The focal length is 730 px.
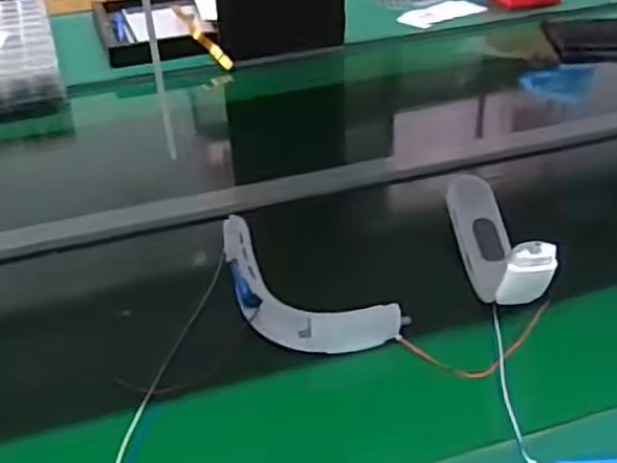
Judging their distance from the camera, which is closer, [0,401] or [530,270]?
[530,270]

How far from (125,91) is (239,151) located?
0.746ft

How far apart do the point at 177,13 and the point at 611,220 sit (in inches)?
34.97

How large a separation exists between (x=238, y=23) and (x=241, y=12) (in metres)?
0.020

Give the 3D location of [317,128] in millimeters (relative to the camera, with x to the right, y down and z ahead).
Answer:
(17, -191, 1341)

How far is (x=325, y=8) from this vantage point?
4.098 ft

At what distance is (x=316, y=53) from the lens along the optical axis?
128.0 cm

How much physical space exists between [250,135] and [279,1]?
0.242m

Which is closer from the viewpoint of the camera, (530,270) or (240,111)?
(530,270)

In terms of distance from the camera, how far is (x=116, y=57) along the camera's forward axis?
48.20 inches

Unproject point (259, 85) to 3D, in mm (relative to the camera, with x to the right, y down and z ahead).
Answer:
(-88, -260, 1288)

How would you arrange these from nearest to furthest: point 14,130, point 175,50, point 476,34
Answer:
1. point 14,130
2. point 175,50
3. point 476,34

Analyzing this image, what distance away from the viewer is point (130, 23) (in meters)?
1.411

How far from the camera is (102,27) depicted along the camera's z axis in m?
1.382

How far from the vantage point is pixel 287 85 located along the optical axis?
1.295m

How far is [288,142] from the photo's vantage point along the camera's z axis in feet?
4.389

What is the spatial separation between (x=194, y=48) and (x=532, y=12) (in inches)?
28.60

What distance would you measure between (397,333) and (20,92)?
769 mm

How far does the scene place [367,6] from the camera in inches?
66.29

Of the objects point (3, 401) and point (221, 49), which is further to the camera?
point (3, 401)

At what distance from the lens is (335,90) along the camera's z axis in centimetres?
132.3

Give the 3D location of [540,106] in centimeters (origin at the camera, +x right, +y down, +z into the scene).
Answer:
(67.5, -36.5, 212.2)

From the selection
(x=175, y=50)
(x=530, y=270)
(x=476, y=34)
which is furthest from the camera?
(x=476, y=34)
